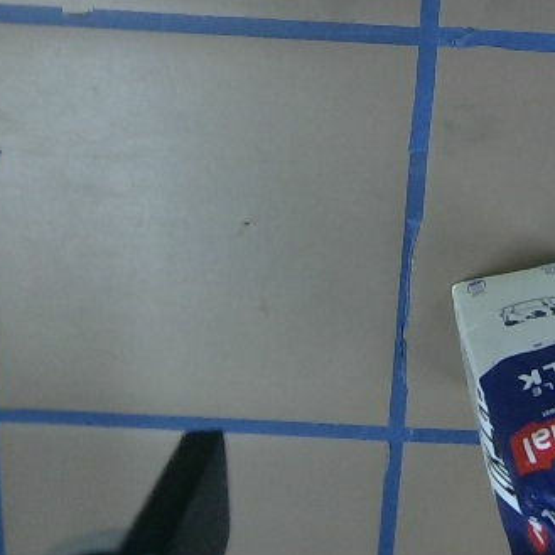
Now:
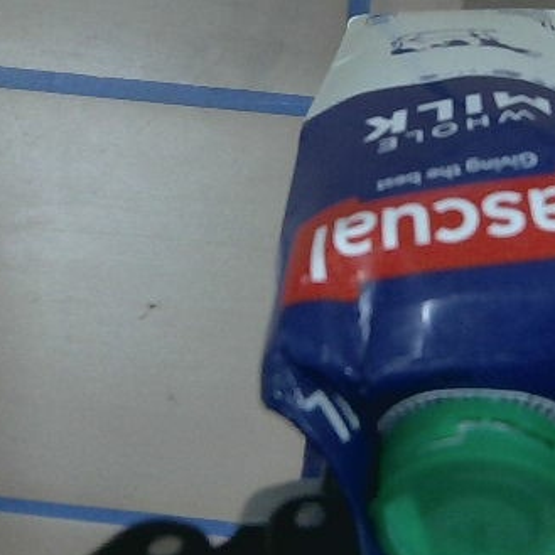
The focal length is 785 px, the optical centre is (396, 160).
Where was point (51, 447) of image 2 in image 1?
[151, 363]
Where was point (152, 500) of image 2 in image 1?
[244, 407]
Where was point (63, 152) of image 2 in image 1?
[167, 85]
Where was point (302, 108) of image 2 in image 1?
[382, 38]
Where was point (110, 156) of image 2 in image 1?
[210, 87]
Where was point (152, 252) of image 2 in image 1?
[247, 174]
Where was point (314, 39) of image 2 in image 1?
out of view
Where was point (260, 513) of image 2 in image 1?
on the gripper
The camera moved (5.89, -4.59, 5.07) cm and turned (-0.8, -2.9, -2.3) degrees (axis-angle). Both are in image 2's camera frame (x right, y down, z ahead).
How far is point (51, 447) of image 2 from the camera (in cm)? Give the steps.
Match in image 1: (151, 363)
Lens distortion: small
Corrected for the turn = (151, 363) rotated by (0.8, 2.9, 2.3) degrees = (187, 339)
Disparity in x = 187 - 51 = 136 px
Pixels from centre = 187 - 396 = -209 px
Depth = (focal length * move right - pixels from centre * move ahead) / disparity = (785 * 5.89 - (-209) * 5.07) / 136 = (4623.65 - (-1059.63)) / 136 = 5683.28 / 136 = 41.8 cm
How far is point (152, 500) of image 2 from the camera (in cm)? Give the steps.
Match in image 1: (244, 407)
Lens distortion: small
Corrected for the turn = (244, 407) rotated by (0.8, 2.9, 2.3) degrees = (276, 387)
Disparity in x = 276 - 152 = 124 px
Pixels from centre = 276 - 396 = -120 px
Depth = (focal length * move right - pixels from centre * move ahead) / disparity = (785 * 5.89 - (-120) * 5.07) / 124 = (4623.65 - (-608.4)) / 124 = 5232.05 / 124 = 42.2 cm
